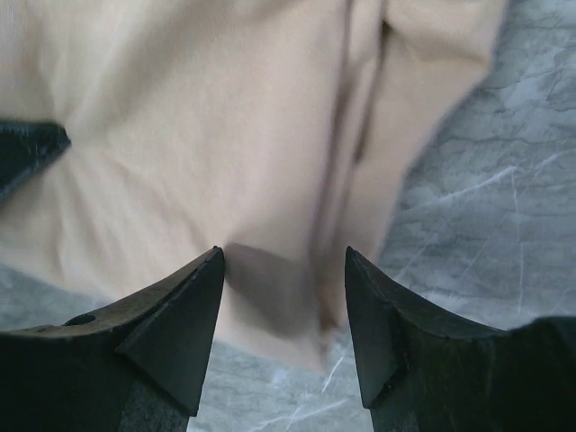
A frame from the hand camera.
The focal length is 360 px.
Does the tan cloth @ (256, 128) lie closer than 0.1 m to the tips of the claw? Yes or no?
yes

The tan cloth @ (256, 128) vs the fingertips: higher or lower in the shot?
higher

